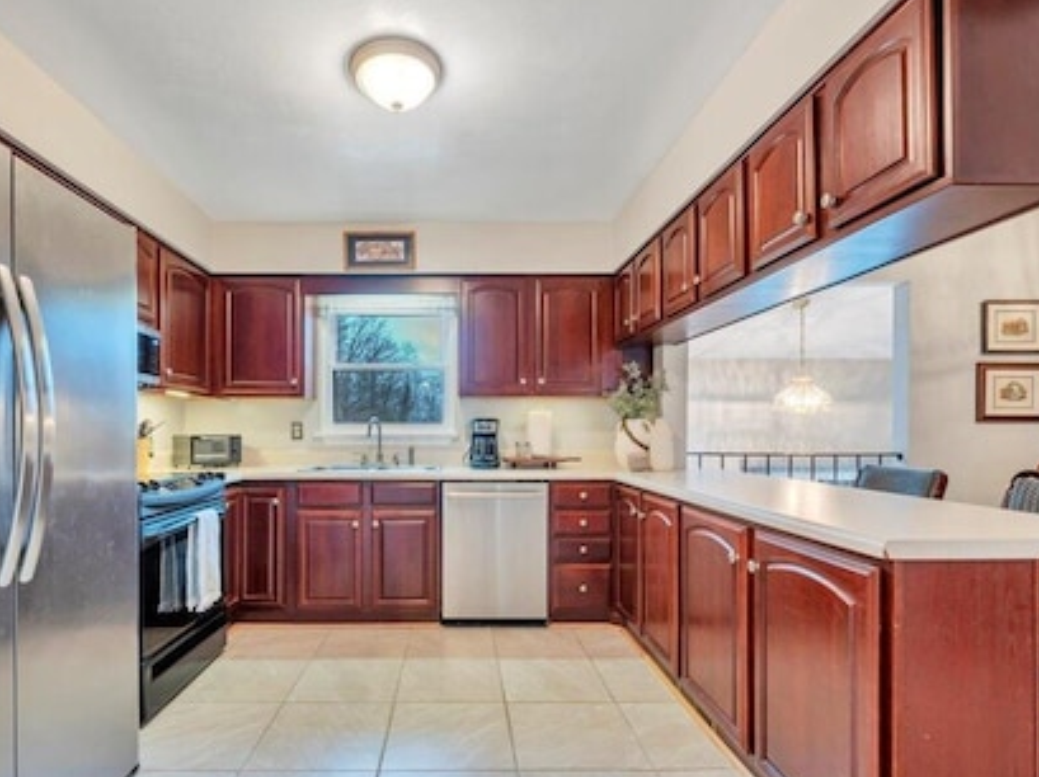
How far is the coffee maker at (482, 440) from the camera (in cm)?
416.4
